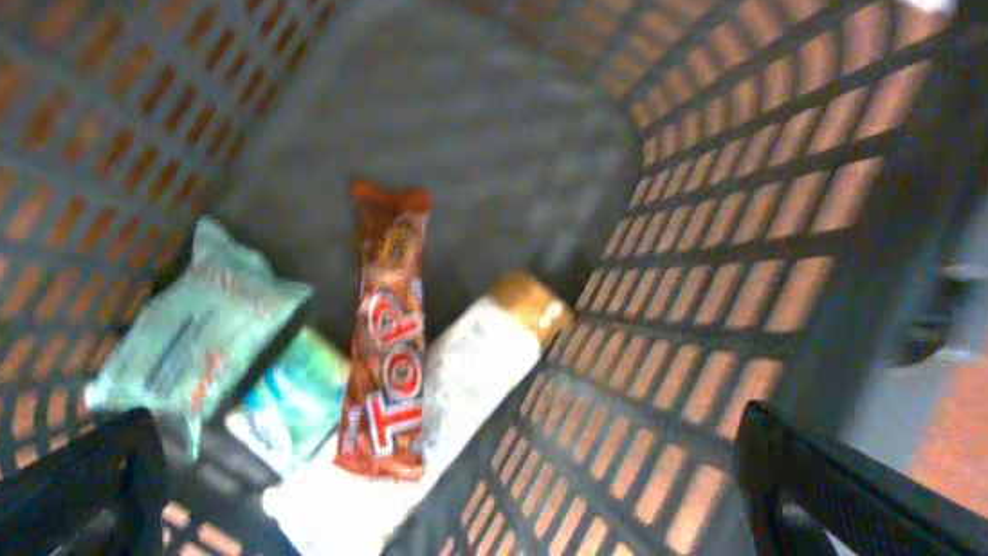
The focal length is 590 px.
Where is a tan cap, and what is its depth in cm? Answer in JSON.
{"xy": [525, 296], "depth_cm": 34.0}
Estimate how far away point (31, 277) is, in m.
0.258
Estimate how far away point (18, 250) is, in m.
0.244
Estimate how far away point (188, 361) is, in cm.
32.7
